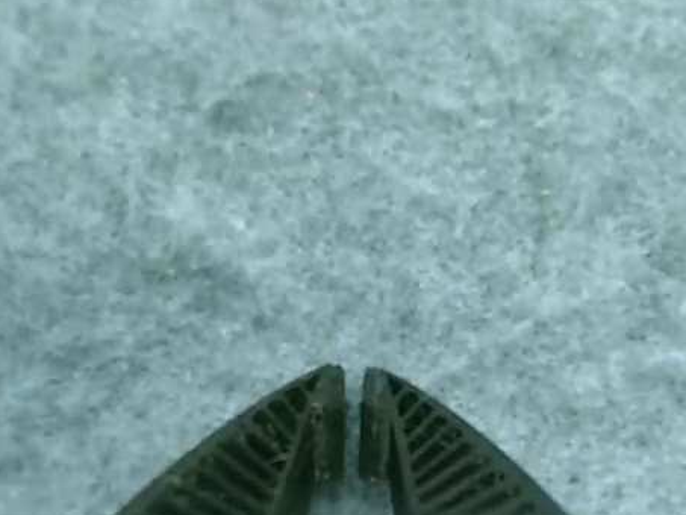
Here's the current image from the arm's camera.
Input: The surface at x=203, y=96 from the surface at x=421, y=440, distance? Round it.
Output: about 7 cm
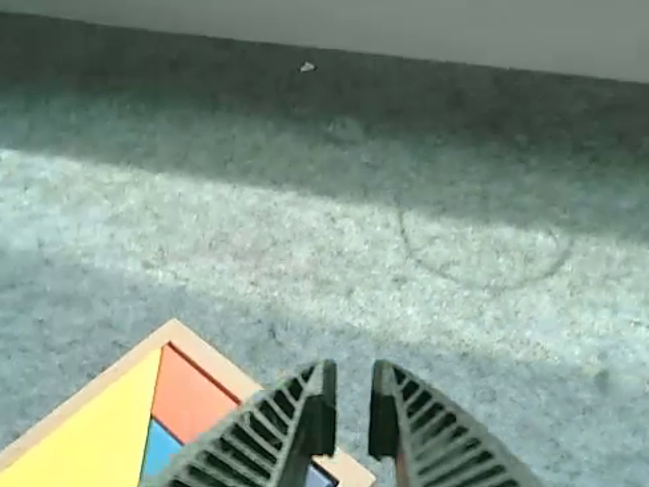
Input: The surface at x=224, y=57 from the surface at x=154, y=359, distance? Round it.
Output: about 27 cm
